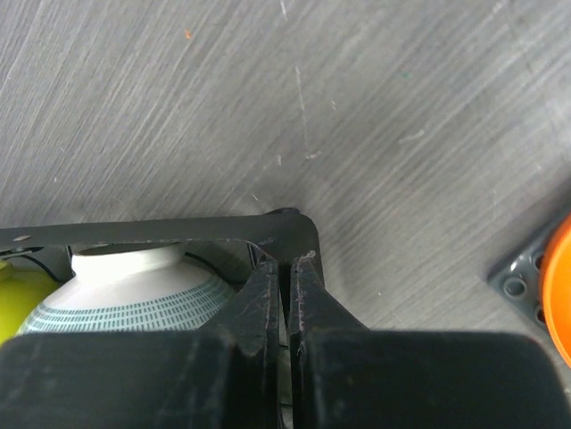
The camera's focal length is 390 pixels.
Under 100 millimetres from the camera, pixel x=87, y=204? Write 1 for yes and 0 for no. 0
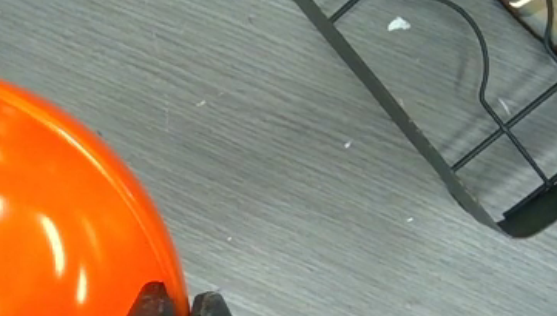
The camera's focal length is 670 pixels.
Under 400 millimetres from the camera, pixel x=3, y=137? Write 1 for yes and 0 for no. 1
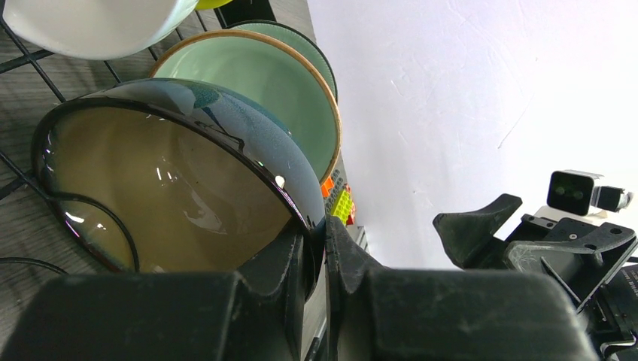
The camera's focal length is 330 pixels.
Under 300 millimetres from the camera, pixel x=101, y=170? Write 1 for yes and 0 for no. 1
